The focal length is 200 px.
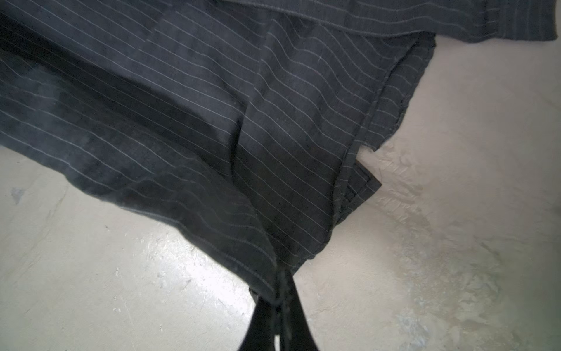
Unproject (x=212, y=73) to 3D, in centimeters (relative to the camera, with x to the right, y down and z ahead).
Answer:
(-6.3, -9.0, 19.2)

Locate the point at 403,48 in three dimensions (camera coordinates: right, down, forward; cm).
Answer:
(12.3, -11.3, 19.1)

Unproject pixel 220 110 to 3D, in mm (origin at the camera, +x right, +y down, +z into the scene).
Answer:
(-54, -56, 187)

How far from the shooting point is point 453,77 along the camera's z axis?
19.3 centimetres

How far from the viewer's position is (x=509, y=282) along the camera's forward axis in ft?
0.57

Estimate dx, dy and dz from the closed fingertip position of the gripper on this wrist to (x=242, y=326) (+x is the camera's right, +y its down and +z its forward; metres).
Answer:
(-0.032, 0.087, 0.094)

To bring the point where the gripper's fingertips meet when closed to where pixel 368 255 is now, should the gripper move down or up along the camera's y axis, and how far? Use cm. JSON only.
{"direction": "down", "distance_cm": 2.1}

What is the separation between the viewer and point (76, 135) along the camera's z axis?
0.475ft

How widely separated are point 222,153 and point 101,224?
0.15m

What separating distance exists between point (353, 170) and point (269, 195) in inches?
3.25

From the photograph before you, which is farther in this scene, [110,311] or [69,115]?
[110,311]

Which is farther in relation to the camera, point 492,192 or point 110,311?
point 110,311

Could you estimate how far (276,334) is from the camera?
6.9 centimetres

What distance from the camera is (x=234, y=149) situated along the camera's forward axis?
18.7cm

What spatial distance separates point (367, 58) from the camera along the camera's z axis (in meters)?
0.19

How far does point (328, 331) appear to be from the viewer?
18.2cm

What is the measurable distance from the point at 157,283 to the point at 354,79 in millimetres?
274

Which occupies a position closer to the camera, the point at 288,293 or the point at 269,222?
the point at 288,293

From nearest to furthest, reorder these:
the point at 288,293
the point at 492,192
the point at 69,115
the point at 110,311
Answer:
the point at 288,293 < the point at 69,115 < the point at 492,192 < the point at 110,311

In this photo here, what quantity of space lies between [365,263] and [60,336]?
318 millimetres

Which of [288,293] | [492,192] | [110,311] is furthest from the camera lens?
[110,311]

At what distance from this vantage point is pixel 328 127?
18.9cm

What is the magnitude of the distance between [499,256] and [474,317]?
55 mm

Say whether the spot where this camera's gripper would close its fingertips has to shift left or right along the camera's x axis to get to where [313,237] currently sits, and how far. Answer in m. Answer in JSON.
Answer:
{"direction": "right", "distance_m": 0.034}

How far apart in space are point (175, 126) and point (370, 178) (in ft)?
0.64

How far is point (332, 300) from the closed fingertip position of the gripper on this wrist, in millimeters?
120

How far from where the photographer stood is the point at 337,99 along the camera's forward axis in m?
0.19
